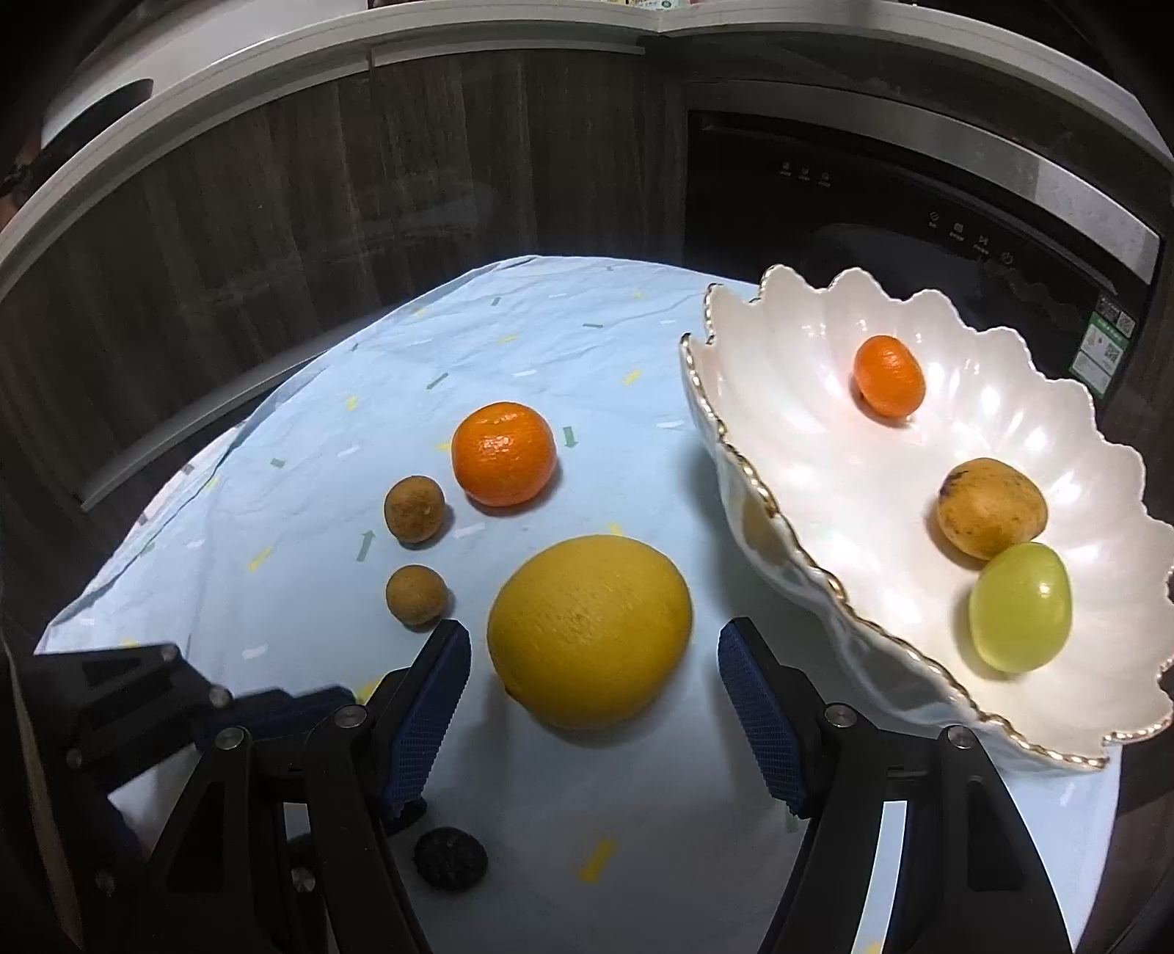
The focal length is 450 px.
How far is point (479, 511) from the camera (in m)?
0.19
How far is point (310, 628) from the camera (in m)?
0.15
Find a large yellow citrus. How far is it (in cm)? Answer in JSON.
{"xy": [588, 630], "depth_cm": 10.3}
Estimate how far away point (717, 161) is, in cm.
44.8
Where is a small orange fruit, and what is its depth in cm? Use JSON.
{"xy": [887, 376], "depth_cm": 19.4}
